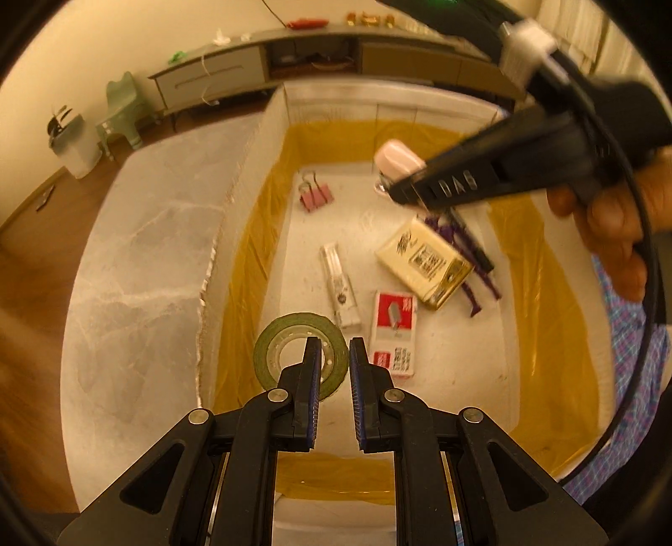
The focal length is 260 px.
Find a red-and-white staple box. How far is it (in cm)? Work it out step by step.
Position in the image: (395, 331)
Endpoints: (370, 334), (415, 336)
Size in pixels = sqrt((415 - 370)^2 + (336 - 334)^2) = 45 px
Actual size: about 3.6 cm
Depth = focal length * actual size / size in pixels = 260 * 3.6 / 45 = 20.8 cm
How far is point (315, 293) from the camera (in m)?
0.232
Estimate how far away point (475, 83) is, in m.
1.031
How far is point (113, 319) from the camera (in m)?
0.226
